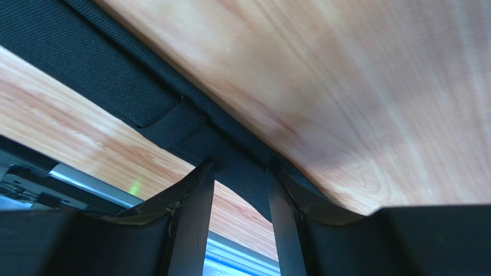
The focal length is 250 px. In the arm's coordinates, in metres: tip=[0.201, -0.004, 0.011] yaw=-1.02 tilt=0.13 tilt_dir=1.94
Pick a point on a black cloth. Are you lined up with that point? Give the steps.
Black cloth: pixel (62, 33)
Where the gripper would land: (241, 165)
Offset right in the picture ≈ -0.068 m
Offset up in the picture ≈ 0.080 m
Picture right, in the arm's axes = (cos(yaw), sin(yaw)) = (cos(-1.02), sin(-1.02)) = (0.523, -0.852)
Picture up, in the arm's axes = (-sin(yaw), cos(yaw)) = (0.852, 0.523)
Move = offset right × picture right + offset up × picture up = -0.068 × (0.523, -0.852) + 0.080 × (0.852, 0.523) = (0.033, 0.100) m
Target = tip + move = (0.201, -0.004) + (0.033, 0.100) = (0.234, 0.096) m
Distance to move = √(0.033² + 0.100²) = 0.105 m
Lined up (within 0.02 m)? 0.105 ≥ 0.02, so no
